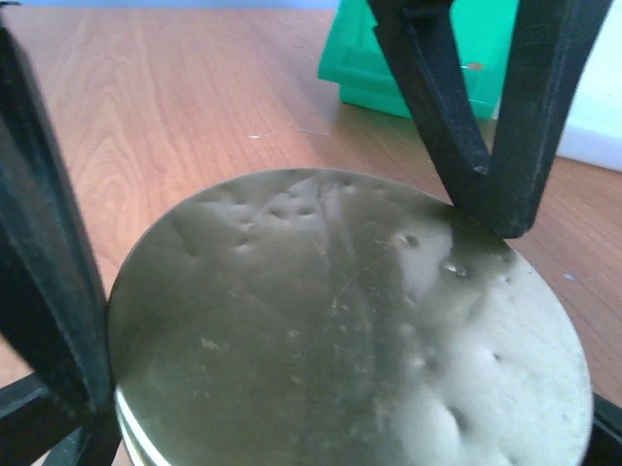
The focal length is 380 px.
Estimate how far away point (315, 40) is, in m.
0.435
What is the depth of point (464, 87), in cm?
9.7
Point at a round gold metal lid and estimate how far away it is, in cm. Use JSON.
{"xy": [318, 317], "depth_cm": 6.4}
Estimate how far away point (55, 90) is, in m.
0.283
